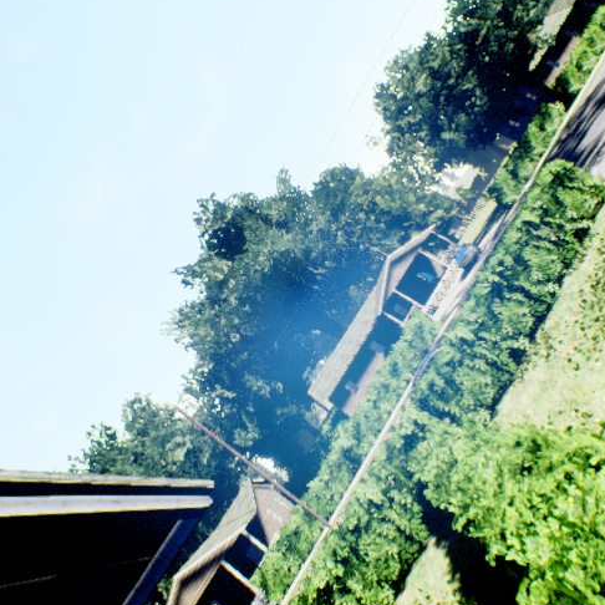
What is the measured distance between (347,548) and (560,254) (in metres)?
10.2

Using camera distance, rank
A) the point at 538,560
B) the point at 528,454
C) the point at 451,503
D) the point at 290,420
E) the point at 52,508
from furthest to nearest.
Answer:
the point at 290,420 → the point at 451,503 → the point at 528,454 → the point at 538,560 → the point at 52,508

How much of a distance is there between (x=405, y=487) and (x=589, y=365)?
5.41 m

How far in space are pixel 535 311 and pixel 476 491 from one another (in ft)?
32.2

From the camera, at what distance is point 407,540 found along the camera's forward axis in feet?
34.4

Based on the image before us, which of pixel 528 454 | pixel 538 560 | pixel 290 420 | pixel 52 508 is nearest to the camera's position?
pixel 52 508

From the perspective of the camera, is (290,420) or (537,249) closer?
(537,249)

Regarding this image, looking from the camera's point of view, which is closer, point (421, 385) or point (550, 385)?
point (550, 385)

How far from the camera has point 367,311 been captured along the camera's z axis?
46.9 meters

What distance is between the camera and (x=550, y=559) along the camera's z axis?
2554 mm

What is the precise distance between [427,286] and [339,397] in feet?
51.6

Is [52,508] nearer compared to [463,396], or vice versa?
[52,508]

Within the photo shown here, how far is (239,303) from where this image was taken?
5933 centimetres

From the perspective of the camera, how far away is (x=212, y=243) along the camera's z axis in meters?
68.6

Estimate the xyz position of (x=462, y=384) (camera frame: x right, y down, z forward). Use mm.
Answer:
(4882, 2456, 12388)

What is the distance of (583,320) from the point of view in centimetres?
949

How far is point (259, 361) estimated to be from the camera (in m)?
55.3

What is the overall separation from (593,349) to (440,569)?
585 centimetres

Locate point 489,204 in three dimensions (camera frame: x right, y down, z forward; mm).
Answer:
(24129, -12682, 51038)

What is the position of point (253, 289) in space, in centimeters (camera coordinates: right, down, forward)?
(-757, -214, 6127)

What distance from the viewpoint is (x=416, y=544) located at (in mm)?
10476

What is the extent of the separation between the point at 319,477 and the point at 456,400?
1804 cm

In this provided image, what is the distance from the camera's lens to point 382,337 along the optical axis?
4398 centimetres
